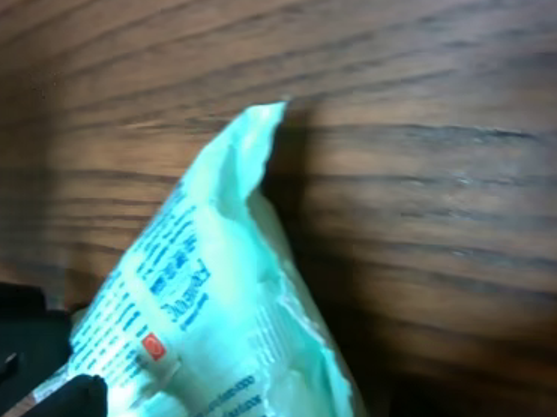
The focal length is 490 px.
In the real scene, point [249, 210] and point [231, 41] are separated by 4.0 cm, point to point.
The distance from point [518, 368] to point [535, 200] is 2.9 cm.
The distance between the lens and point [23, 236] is 15.3 cm.
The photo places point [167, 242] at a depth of 8.9 cm.
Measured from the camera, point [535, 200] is 7.9 cm away.
